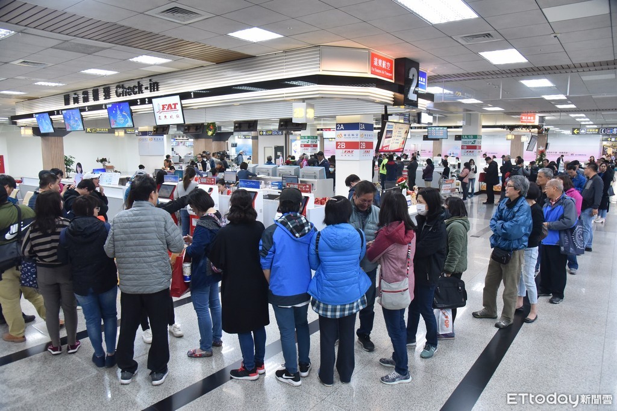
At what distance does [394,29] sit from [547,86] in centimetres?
696

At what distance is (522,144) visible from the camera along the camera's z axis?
27109mm

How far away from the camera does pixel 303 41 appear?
22.1 ft

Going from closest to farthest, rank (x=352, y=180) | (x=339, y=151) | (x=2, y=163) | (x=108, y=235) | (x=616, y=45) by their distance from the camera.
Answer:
(x=108, y=235) → (x=352, y=180) → (x=616, y=45) → (x=339, y=151) → (x=2, y=163)

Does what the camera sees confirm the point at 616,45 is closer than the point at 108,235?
No

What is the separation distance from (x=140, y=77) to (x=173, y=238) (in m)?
9.21

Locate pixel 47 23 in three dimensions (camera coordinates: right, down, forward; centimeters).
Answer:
(-379, -265, 570)

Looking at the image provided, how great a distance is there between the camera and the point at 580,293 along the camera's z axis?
16.4 feet

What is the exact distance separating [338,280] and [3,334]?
3479mm

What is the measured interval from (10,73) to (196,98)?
4544 mm

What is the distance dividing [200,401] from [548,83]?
11.2 meters

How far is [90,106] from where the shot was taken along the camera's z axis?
486 inches

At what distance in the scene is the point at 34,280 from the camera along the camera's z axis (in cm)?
347

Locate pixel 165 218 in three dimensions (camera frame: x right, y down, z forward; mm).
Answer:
(-1054, 98, 2904)

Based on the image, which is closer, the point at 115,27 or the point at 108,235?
the point at 108,235

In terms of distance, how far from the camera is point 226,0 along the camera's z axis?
15.6 feet

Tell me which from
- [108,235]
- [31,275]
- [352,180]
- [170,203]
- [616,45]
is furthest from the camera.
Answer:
[616,45]

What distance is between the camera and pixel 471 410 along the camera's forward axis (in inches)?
109

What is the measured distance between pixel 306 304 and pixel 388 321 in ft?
2.08

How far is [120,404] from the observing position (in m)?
2.82

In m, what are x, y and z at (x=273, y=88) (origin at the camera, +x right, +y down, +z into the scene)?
(-0.69, -2.33, 7.78)

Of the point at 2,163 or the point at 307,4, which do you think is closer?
the point at 307,4

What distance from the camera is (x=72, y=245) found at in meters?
3.01
